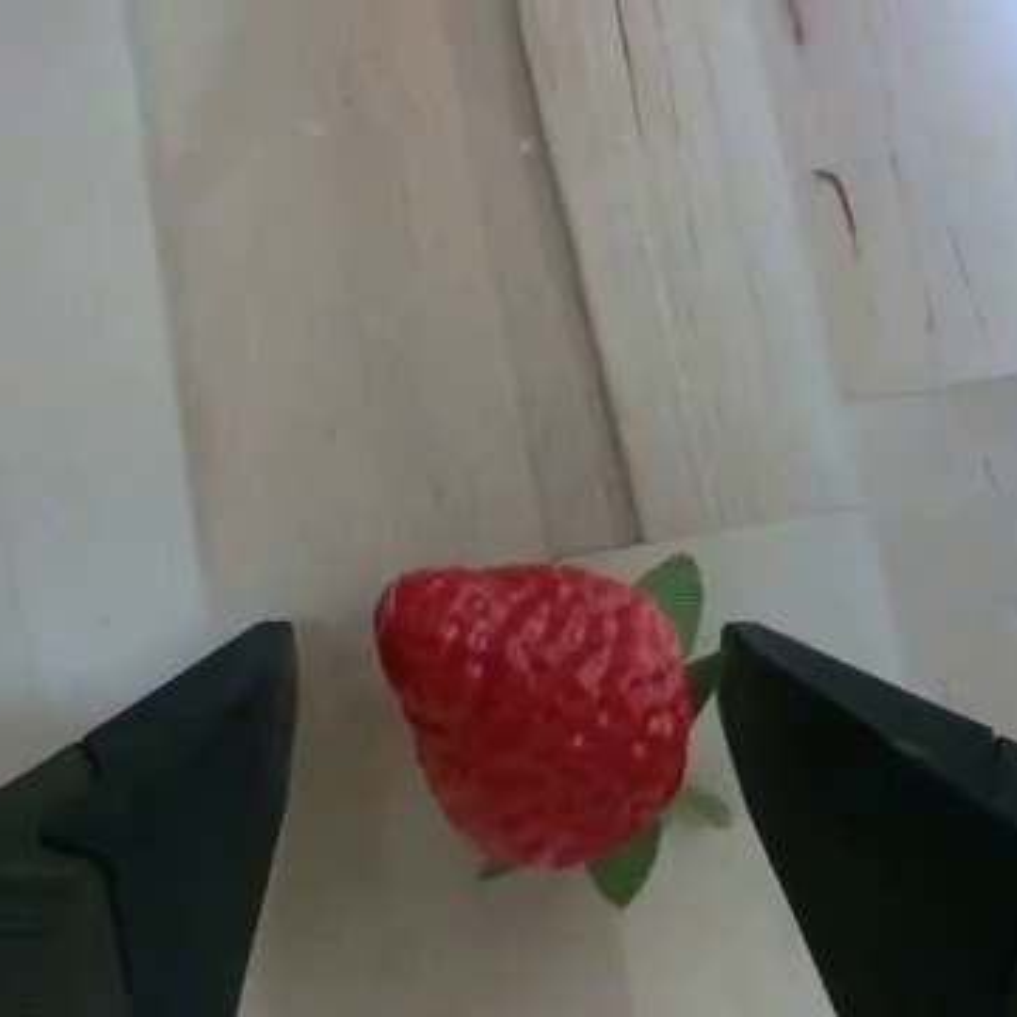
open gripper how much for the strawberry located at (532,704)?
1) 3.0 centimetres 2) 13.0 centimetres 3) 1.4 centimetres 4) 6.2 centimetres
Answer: 1
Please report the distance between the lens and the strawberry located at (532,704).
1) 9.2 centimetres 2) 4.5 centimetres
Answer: 1
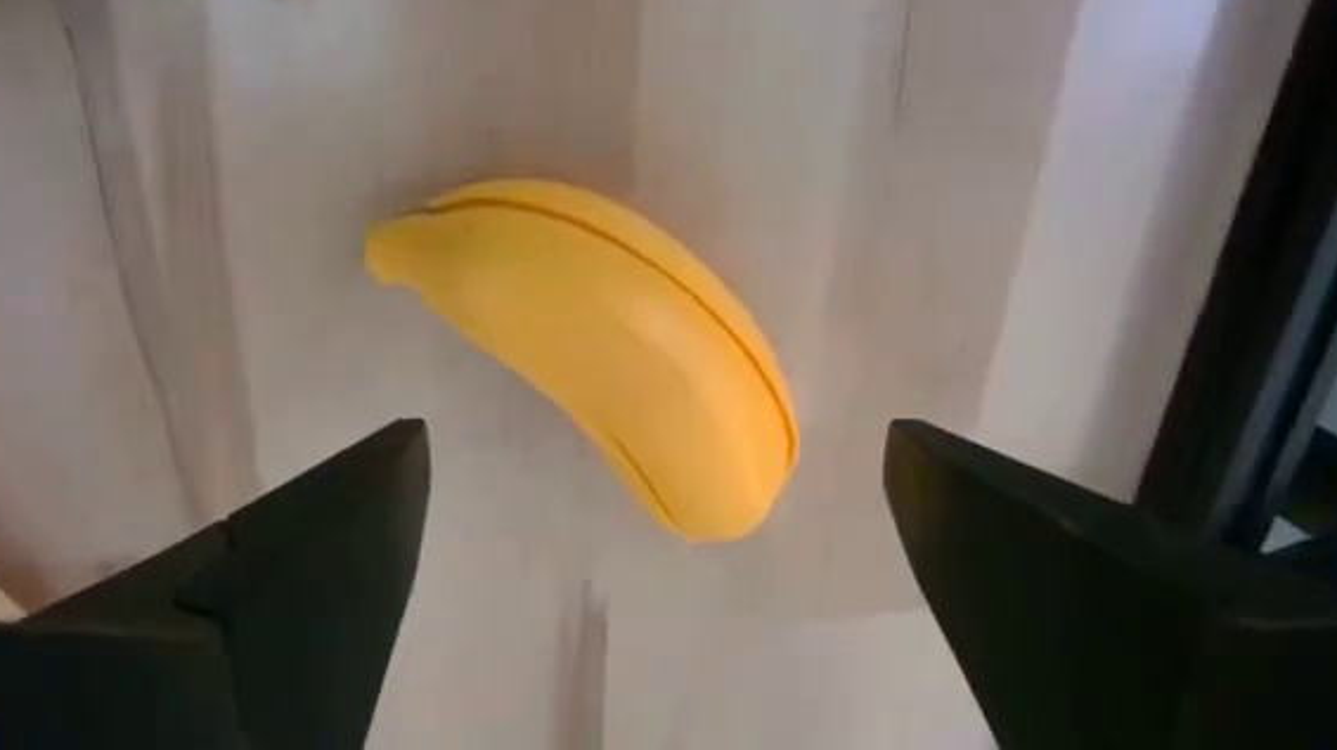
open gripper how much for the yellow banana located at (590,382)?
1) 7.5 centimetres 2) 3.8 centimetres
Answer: 2
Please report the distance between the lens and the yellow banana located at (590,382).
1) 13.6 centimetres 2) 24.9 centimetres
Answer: 1
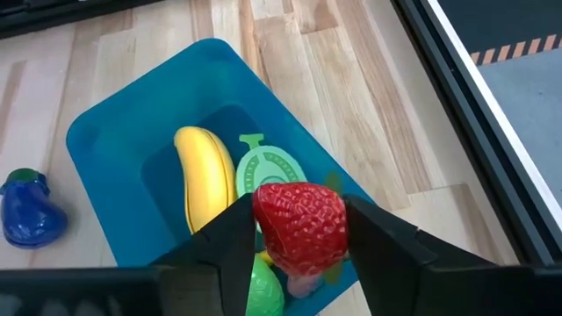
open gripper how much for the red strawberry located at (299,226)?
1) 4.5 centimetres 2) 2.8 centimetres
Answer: 2
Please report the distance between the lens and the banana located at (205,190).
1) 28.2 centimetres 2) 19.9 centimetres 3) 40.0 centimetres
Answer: 2
